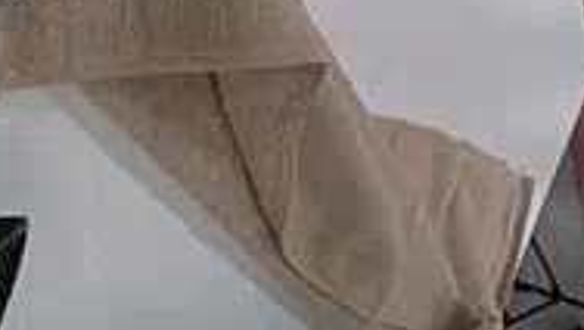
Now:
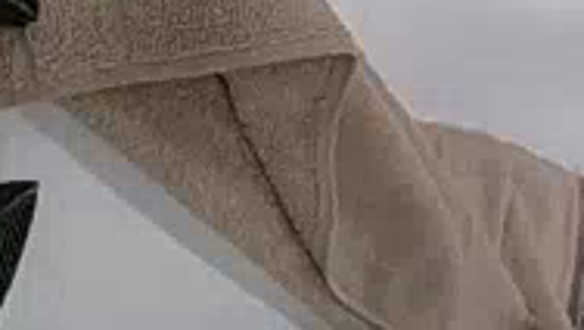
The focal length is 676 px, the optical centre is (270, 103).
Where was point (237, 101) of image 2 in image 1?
[224, 94]
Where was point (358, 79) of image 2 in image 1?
[327, 82]
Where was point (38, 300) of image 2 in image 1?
[47, 246]
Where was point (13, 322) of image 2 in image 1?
[26, 262]
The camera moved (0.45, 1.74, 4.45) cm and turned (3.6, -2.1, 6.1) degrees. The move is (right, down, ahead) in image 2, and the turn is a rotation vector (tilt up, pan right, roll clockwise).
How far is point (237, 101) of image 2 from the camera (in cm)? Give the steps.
Match in image 1: (224, 94)
Lens distortion: small
With the camera's turn undone = (224, 94) rotated by (-3.6, 2.1, -6.1) degrees = (250, 140)
Parallax in y = 140 - 101 = 39 px
Pixels from centre = 140 - 103 = 37 px
Depth = (focal length * move down - pixels from centre * move ahead) / parallax = (676 * 1.74 - 37 * 4.45) / 39 = (1176.24 - 164.65) / 39 = 1011.59 / 39 = 25.9 cm
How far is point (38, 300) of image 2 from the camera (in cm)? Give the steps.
Match in image 1: (47, 246)
Lens distortion: small
With the camera's turn undone = (47, 246) rotated by (-3.6, 2.1, -6.1) degrees = (89, 311)
Parallax in x = 89 - 38 = 51 px
Pixels from centre = 89 - 270 = -181 px
Depth = (focal length * move right - pixels from centre * move ahead) / parallax = (676 * 0.45 - (-181) * 4.45) / 51 = (304.2 - (-805.45)) / 51 = 1109.65 / 51 = 21.8 cm
